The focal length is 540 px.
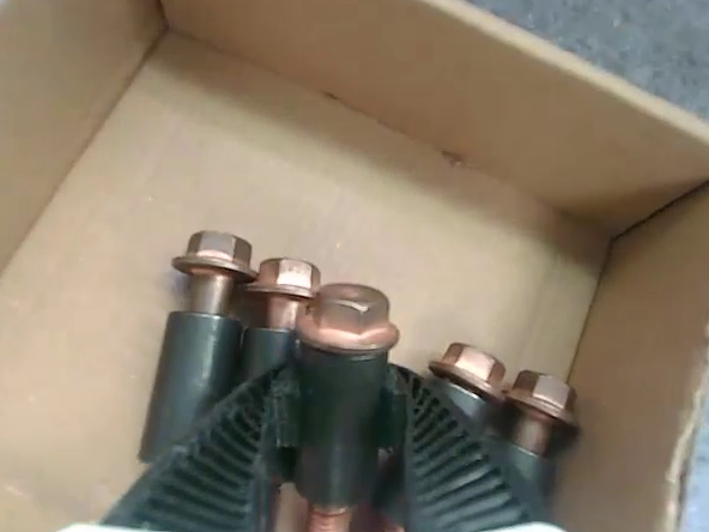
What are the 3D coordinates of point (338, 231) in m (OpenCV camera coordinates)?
(-0.005, -0.010, 0.153)

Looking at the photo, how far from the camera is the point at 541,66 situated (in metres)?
0.117

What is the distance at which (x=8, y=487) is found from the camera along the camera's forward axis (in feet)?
0.415

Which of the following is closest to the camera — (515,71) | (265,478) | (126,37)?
(265,478)

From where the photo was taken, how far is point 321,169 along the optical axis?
0.157 metres

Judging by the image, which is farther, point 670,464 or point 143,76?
point 143,76

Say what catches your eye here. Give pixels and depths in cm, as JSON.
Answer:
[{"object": "black sleeve", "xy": [340, 405], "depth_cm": 10.7}, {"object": "box floor", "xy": [335, 212], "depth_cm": 15.4}]

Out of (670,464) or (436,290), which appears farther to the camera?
(436,290)

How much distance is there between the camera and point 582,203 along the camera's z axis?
0.502ft

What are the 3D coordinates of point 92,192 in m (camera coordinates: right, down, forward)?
(-0.070, -0.020, 0.147)

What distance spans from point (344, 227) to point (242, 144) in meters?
0.037

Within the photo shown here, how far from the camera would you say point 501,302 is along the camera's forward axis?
0.502 ft

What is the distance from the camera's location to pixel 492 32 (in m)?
0.116

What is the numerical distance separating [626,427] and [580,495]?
0.063 feet

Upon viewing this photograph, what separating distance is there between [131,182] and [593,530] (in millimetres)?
141

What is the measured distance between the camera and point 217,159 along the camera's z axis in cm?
15.4

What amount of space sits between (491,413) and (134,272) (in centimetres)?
9.8

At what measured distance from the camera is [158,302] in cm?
14.2
